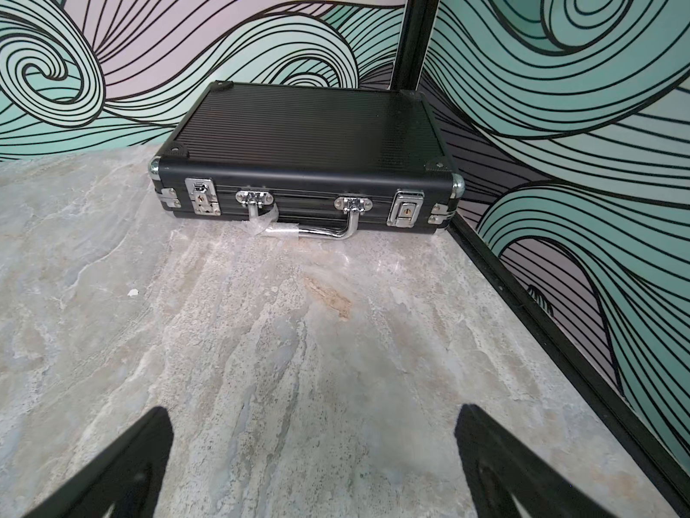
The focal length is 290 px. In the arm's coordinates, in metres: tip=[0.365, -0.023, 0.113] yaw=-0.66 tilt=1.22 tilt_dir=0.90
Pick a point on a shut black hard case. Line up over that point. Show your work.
Shut black hard case: pixel (310, 130)
Spot straight below the gripper: (295, 481)
Offset right in the image: about 0.006 m
Offset up in the image: about 0.291 m
Image right, in the arm's axes = (cos(yaw), sin(yaw)) = (cos(-0.66), sin(-0.66)) = (0.790, -0.613)
Image up, in the arm's axes = (-sin(yaw), cos(yaw)) = (0.613, 0.790)
Move = offset right * image right + offset up * image up = 0.006 * (0.790, -0.613) + 0.291 * (0.613, 0.790) = (0.183, 0.226) m
New position = tip + move = (0.365, -0.023) + (0.183, 0.226) = (0.548, 0.203) m
Length of the move = sqrt(0.183^2 + 0.226^2) = 0.291 m
Lined up already (within 0.02 m)? 0.291 >= 0.02, so no
